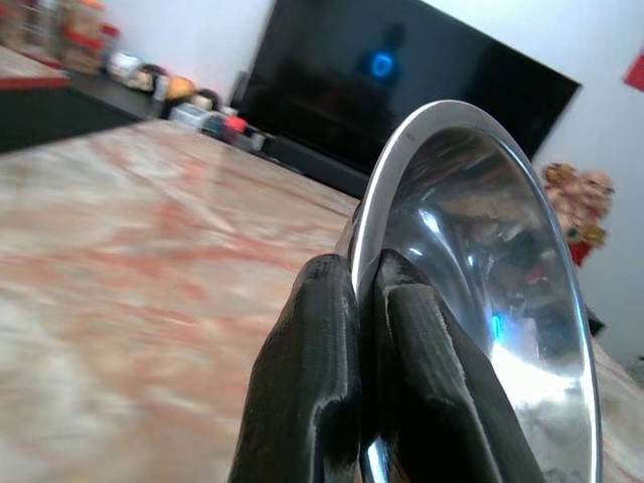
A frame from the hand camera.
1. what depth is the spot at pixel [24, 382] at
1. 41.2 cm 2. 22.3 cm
2
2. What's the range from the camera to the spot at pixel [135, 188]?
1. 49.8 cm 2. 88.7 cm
1
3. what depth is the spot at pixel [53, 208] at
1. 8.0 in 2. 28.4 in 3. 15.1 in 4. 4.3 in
3
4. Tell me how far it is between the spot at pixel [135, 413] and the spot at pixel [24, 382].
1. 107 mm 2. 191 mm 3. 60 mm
3
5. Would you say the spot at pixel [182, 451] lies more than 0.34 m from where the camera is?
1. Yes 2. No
2
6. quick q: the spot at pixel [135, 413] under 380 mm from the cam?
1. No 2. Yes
2
